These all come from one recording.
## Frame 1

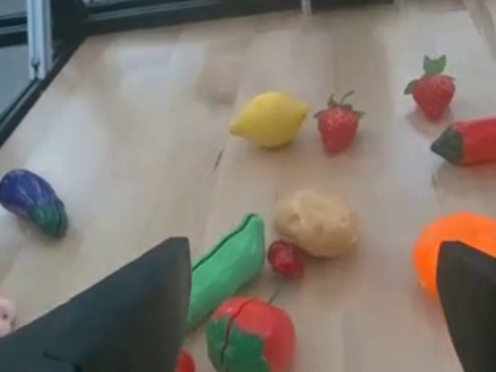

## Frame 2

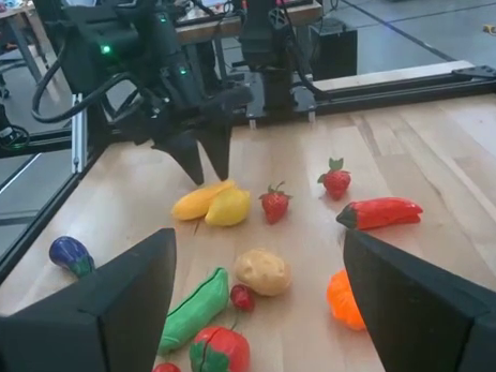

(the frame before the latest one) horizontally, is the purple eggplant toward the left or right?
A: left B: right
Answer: A
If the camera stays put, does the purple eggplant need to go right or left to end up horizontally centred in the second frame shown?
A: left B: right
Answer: B
